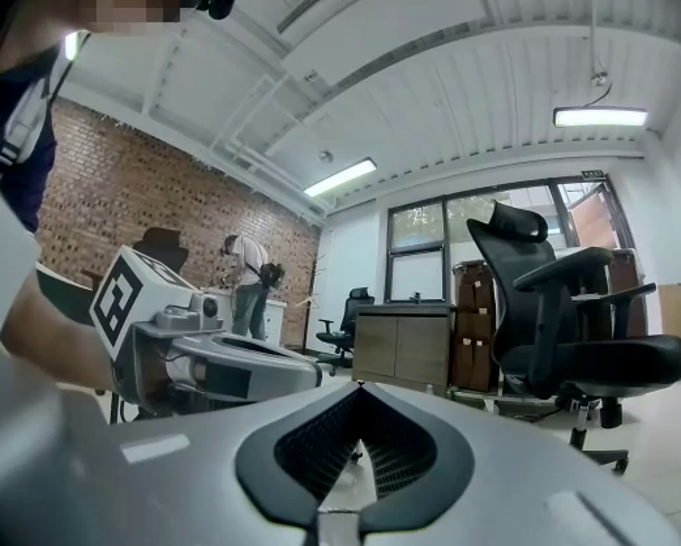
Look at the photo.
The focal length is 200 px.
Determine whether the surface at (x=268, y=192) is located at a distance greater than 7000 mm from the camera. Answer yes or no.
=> no
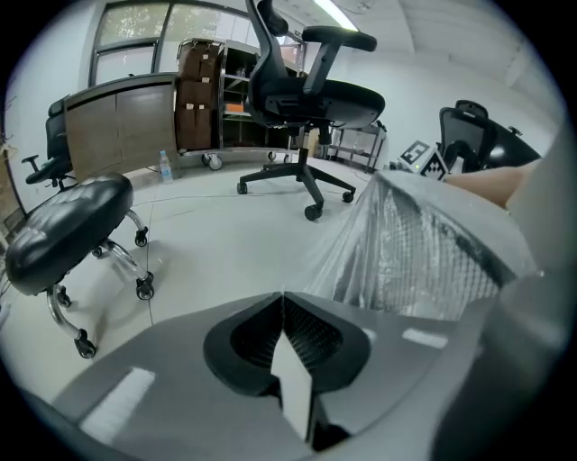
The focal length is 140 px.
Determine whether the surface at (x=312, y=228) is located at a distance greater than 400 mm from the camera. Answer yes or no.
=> yes
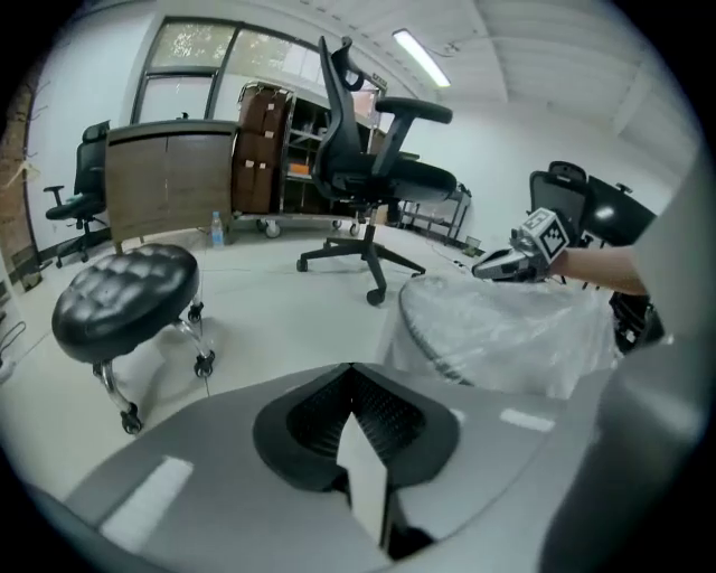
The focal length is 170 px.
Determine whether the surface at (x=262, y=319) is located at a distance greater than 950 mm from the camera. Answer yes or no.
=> no
